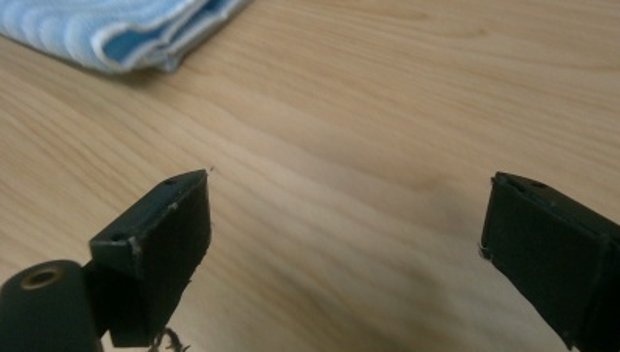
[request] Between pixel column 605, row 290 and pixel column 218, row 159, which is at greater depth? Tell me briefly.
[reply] Pixel column 218, row 159 lies farther out.
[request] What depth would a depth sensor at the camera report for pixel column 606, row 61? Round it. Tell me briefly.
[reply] I'd say 17 cm.
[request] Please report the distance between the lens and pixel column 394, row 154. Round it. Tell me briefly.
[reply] That's 15 cm.
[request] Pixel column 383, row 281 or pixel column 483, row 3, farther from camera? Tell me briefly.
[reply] It would be pixel column 483, row 3.
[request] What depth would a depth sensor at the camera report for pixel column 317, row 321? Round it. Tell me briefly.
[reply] Maybe 12 cm.
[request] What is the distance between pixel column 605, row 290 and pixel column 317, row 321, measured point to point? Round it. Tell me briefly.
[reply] Roughly 8 cm.
